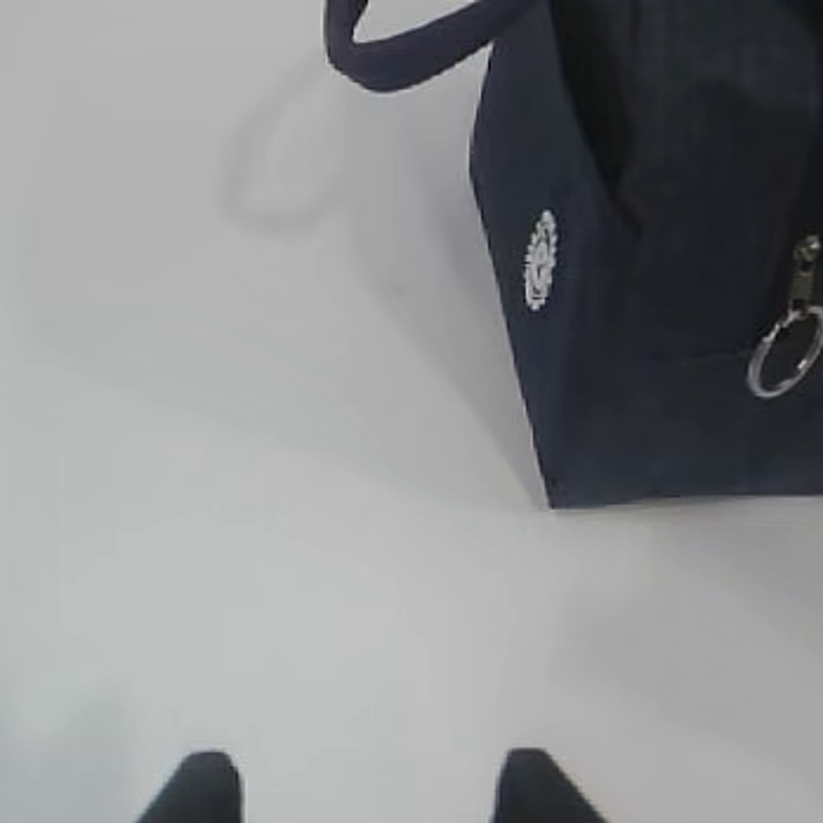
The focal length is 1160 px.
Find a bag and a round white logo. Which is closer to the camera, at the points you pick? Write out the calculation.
Bag: pixel (722, 187), depth ≈ 30.8 cm
Round white logo: pixel (543, 236), depth ≈ 40.8 cm
Compare the depths: 30.8 < 40.8
Closer to the camera: bag
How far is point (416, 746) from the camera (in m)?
0.37
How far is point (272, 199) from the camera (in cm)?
54.3
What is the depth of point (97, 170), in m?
0.56
